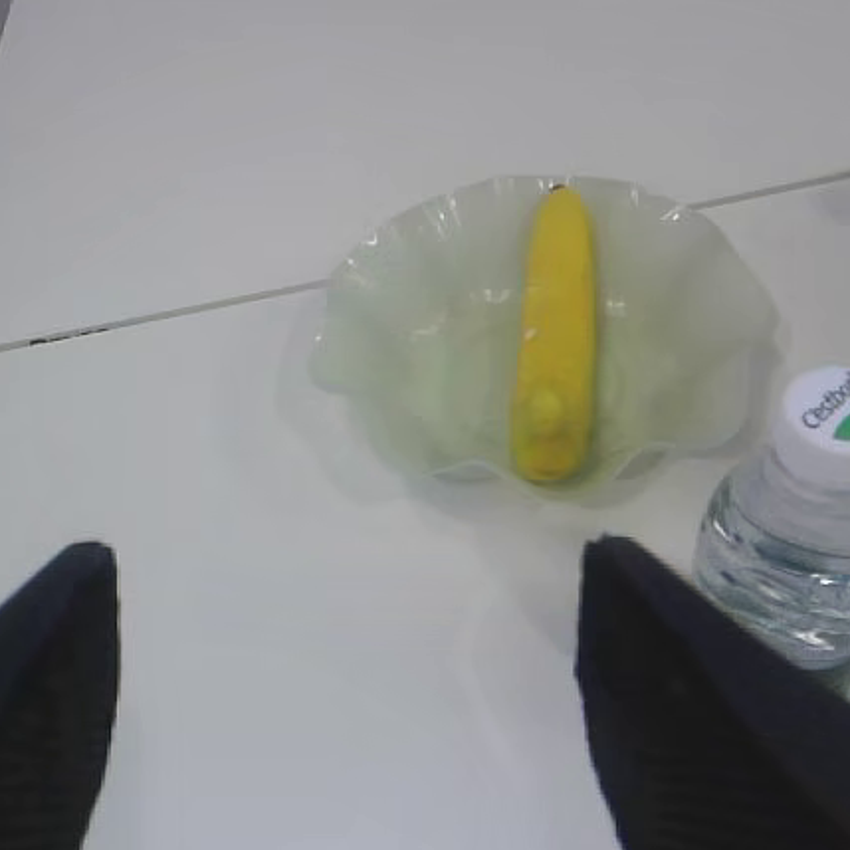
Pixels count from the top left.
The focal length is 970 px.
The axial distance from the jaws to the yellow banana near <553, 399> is 258 mm.
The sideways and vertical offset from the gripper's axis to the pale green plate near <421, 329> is 46 mm right and 105 mm down.
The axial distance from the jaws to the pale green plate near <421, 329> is 408 mm.
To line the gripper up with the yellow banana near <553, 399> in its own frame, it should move 86 mm right and 81 mm down.
